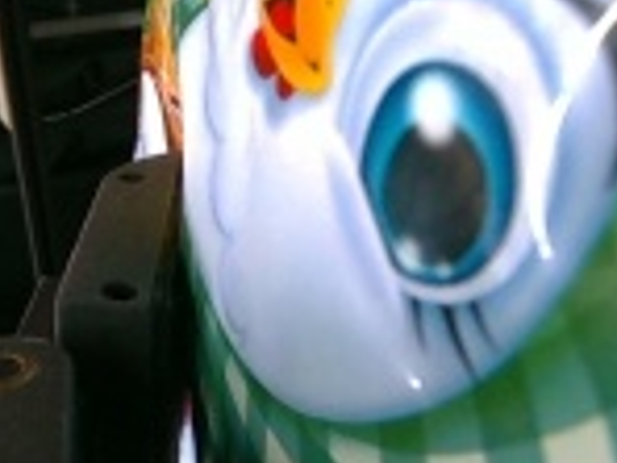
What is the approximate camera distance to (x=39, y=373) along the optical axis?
86 mm

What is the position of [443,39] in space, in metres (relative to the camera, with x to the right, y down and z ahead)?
(0.010, -0.014, 0.066)

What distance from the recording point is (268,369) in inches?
3.35

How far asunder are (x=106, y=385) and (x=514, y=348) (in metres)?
0.05

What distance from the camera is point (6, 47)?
4.182 feet

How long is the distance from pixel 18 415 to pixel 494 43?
5.2 cm

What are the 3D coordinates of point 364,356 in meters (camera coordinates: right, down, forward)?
(0.004, 0.010, 0.074)

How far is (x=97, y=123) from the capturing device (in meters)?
1.85

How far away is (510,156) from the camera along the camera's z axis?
0.06m

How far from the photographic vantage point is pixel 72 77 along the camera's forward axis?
1.85 metres

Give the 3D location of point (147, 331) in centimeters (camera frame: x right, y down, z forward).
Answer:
(-1.7, 1.1, 9.6)

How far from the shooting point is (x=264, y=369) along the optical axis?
0.282 ft

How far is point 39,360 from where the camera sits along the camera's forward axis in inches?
3.45

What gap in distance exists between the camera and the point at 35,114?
50.72 inches
